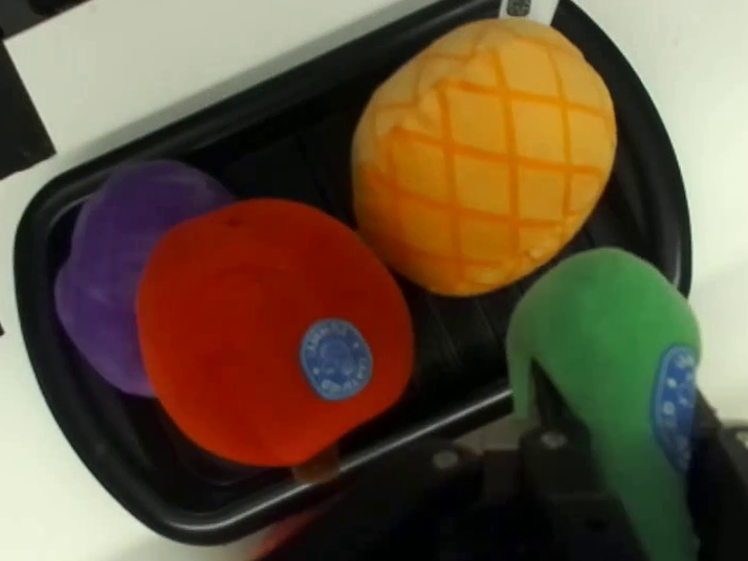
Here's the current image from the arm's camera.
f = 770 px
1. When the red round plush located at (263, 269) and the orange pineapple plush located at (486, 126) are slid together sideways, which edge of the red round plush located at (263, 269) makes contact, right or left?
right
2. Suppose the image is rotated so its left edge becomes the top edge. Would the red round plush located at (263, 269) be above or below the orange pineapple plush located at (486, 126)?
above
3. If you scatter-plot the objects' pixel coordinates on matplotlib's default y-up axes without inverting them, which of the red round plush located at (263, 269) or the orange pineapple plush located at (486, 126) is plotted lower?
the orange pineapple plush
